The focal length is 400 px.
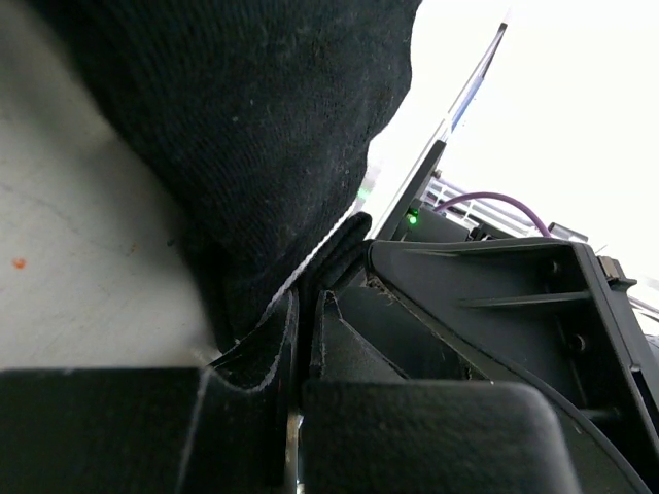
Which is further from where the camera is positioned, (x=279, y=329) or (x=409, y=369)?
(x=409, y=369)

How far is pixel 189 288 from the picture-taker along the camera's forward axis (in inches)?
3.41

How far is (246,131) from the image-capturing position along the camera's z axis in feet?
0.250

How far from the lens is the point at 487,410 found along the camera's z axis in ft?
0.102

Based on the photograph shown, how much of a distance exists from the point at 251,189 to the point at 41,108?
4.7cm

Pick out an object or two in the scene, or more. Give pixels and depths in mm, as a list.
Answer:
- soft black knit sock [288, 154]: 93 mm

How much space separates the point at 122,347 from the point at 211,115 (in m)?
0.045

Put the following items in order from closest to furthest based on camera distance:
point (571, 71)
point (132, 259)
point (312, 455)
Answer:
1. point (312, 455)
2. point (132, 259)
3. point (571, 71)

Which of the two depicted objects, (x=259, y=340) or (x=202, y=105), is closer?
(x=202, y=105)

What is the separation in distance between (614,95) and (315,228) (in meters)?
0.712

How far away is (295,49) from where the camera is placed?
3.15 inches

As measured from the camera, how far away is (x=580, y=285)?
0.480 feet

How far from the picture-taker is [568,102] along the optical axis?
2.109ft

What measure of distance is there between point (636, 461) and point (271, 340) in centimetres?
11.9

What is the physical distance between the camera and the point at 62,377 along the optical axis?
1.30 inches

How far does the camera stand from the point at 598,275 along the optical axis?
0.147 meters

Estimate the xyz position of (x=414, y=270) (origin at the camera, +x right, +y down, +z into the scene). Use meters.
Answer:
(0.031, 0.007, 0.145)

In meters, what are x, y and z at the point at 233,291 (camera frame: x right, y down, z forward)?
(-0.023, 0.010, 0.099)
